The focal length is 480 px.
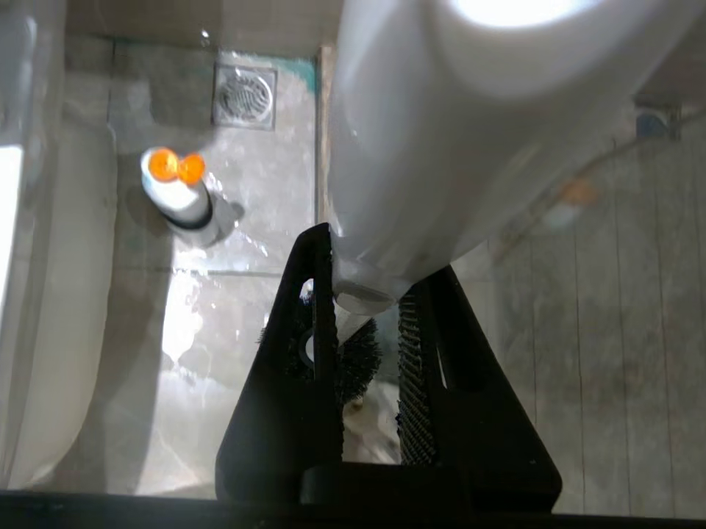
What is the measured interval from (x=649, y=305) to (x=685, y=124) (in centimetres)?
36.4

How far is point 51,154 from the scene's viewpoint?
0.347m

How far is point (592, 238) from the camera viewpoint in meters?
0.852

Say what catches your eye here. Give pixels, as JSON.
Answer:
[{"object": "bristles", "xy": [355, 360]}]

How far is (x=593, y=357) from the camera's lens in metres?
0.816

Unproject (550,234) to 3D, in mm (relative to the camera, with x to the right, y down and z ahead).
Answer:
(337, -53, 839)

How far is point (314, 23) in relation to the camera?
2.282 ft

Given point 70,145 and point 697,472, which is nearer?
point 70,145

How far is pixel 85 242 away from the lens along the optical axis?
586 millimetres

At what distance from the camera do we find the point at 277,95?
2.563ft

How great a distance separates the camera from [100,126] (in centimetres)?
67.5

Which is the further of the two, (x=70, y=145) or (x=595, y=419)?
(x=595, y=419)

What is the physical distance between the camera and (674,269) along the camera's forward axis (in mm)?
880

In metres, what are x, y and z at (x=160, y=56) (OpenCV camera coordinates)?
(-0.312, -0.338, 0.747)

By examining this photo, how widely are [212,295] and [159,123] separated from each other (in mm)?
288

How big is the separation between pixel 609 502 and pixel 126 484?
749 millimetres

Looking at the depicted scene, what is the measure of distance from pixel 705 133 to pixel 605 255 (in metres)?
0.341
